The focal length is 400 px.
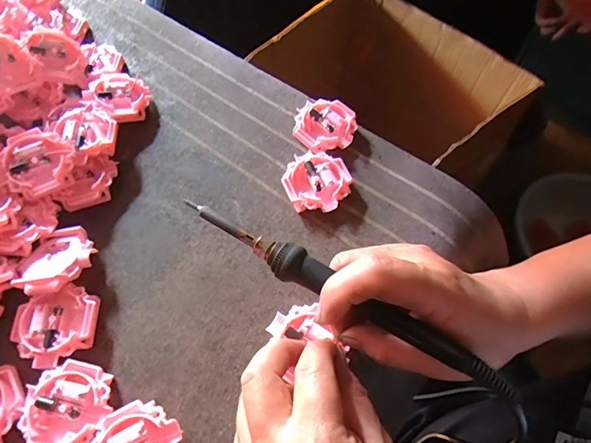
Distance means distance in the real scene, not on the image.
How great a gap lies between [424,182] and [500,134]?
1.483 ft

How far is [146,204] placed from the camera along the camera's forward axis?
32.4 centimetres

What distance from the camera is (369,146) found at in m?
0.348

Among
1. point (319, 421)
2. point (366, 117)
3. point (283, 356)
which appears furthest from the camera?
point (366, 117)

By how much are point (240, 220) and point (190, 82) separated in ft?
0.531

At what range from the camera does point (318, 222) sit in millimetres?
315

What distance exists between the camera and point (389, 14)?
0.728 meters

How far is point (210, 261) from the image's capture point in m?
0.298

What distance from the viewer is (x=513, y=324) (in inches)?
9.31

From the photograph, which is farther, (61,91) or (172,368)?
(61,91)

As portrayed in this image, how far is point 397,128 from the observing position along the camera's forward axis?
910 millimetres

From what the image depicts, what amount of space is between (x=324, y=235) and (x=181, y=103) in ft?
0.622

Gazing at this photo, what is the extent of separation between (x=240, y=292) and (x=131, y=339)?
8.1 centimetres

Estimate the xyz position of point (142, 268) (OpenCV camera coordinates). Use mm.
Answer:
(-114, 35, 297)

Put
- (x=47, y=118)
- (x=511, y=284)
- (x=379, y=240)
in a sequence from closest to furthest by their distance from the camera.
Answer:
(x=511, y=284) → (x=379, y=240) → (x=47, y=118)

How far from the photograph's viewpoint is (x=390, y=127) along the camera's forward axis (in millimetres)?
920

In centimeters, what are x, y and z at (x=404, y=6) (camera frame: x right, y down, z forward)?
(19.2, -38.2, 70.1)

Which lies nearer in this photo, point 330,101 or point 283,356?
point 283,356

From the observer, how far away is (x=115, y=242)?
0.308 metres

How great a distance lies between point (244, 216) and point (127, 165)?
0.385ft

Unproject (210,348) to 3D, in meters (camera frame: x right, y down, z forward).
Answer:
(-0.058, 0.087, 0.271)

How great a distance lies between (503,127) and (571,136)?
2.253ft

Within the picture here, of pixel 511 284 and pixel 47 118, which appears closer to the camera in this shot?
pixel 511 284
